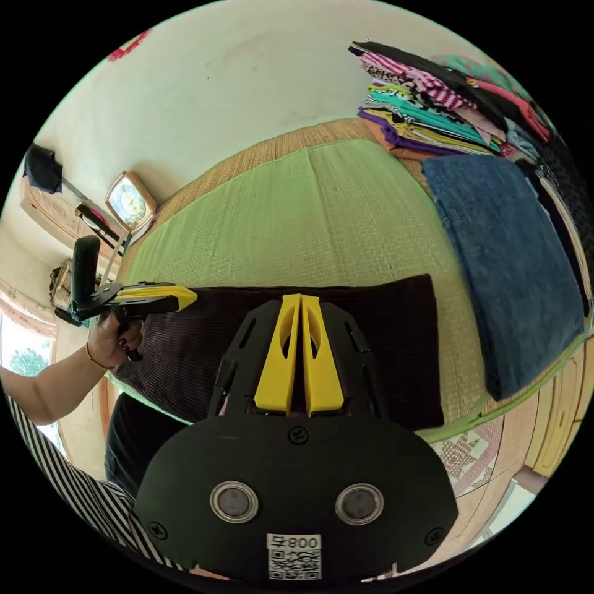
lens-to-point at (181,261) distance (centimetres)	44
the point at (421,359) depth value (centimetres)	17
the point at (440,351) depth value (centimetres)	18
